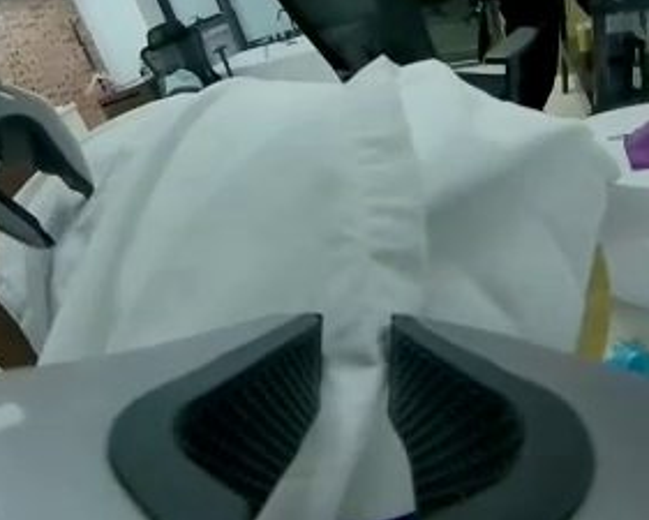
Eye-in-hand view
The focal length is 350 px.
In terms of distance to the camera, which is greater: the point at (51, 8) or the point at (211, 68)? Answer in a sentence. Of the pair the point at (51, 8) and the point at (211, 68), the one farther out is the point at (51, 8).
How far does the point at (199, 84) lie from the point of view of this shot? Report lengths in cm. Tell me briefly. Measured from the camera, the point at (199, 84) is 233cm away.
If I drew a straight line from the point at (275, 21) to the point at (199, 84), how long would it be? Report lengths in cm. Answer in a sentence. The distance from the point at (275, 21) to the point at (199, 84) is 114cm.
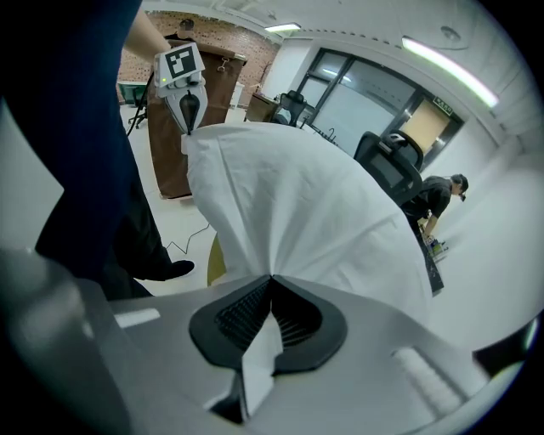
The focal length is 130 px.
How far does the black office chair seen at (387, 169) lie from the point of view of this shot? Report lengths in cm. Answer in a sentence. Measured from the camera, the black office chair seen at (387, 169) is 53cm away.
If I drew a straight line from the brown wooden cabinet seen at (164, 161) to the black shoe seen at (166, 270), how long would it be? Report lengths in cm. Answer in a sentence. The distance from the brown wooden cabinet seen at (164, 161) to the black shoe seen at (166, 270) is 62cm.
